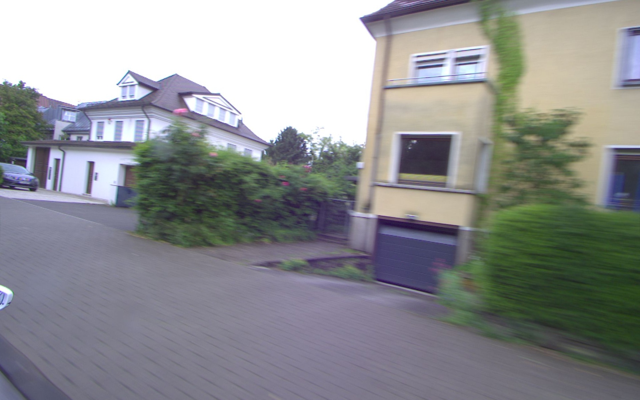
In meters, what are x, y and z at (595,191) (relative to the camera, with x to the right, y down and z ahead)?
(7.29, -0.44, 8.75)

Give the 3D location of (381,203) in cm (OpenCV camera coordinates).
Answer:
(184, -16, 1013)

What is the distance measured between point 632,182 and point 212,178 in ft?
47.1

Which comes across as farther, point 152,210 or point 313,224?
point 313,224

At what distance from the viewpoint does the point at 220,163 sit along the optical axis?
8814 millimetres

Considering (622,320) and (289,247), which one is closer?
(622,320)

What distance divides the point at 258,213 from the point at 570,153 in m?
8.93

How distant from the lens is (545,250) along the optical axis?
4041mm

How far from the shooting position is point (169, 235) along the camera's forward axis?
26.6 ft

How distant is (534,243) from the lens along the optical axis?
4.11 meters

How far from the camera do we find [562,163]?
7534 mm

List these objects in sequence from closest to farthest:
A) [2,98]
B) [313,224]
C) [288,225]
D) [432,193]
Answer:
[432,193] < [288,225] < [313,224] < [2,98]

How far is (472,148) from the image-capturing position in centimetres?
890

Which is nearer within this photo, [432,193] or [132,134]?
[432,193]

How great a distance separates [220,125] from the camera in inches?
1029

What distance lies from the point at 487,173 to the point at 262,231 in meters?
7.08

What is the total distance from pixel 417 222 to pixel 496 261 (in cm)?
525

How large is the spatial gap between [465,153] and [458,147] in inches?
9.6

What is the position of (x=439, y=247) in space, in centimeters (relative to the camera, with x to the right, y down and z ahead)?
(338, 105, 942)

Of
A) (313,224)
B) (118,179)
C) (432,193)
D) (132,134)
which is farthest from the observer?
(132,134)

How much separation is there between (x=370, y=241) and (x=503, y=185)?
3939 millimetres

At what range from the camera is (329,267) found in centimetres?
878

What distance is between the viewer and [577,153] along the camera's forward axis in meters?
8.97
